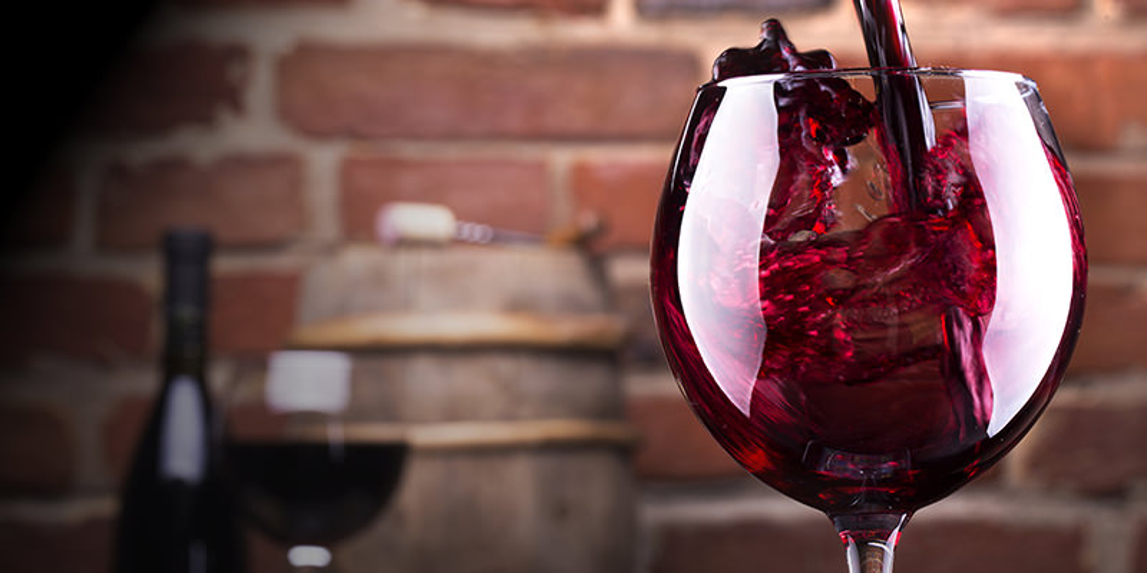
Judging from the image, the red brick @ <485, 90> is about 10.7 inches long.
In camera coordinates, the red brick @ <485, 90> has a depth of 47.0 inches.
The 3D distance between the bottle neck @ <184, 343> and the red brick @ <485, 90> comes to 11.5 inches.
